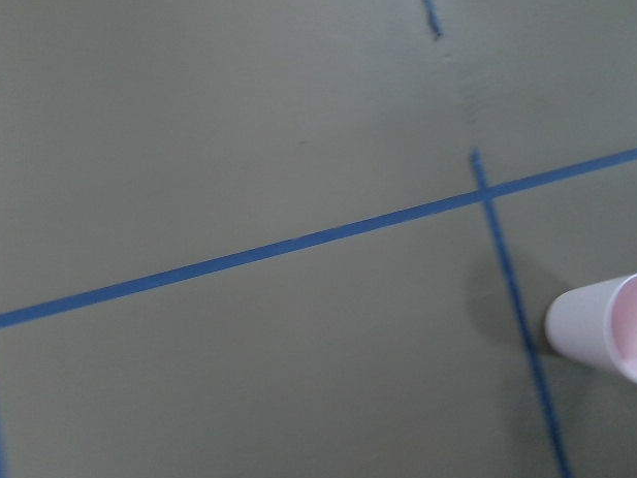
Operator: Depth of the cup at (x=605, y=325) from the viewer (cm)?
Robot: 32.9
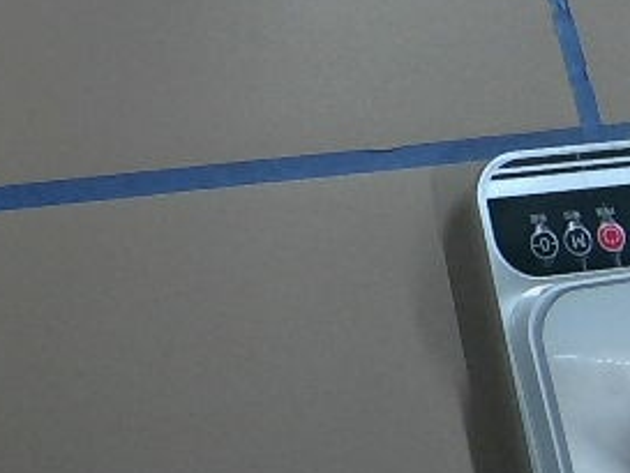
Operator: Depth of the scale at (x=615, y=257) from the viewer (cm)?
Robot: 45.6
